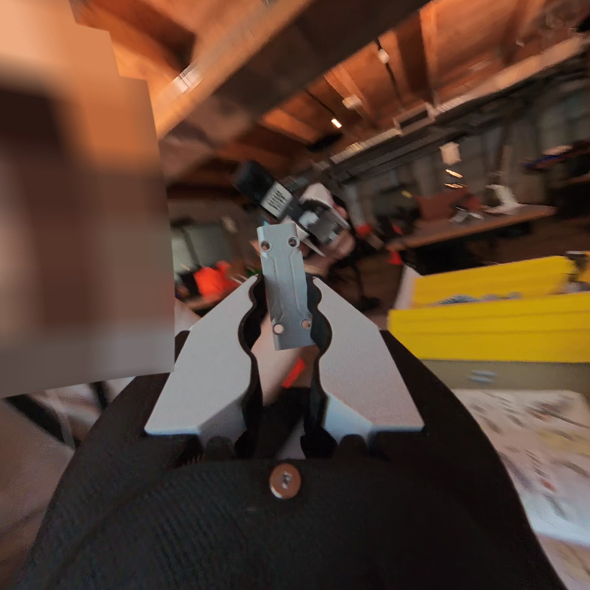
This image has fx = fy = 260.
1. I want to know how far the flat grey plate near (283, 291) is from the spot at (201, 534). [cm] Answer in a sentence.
Measured in 3D, the distance from the flat grey plate near (283, 291) to the spot at (201, 534) is 11.4 centimetres.
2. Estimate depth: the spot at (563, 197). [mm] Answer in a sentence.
Looking through the camera, the spot at (563, 197) is about 4014 millimetres away.
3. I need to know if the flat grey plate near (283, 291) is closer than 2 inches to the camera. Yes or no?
No.
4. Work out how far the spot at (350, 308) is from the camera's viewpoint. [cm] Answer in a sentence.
Looking through the camera, the spot at (350, 308) is about 10.6 centimetres away.
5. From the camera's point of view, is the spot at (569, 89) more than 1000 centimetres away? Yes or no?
No.
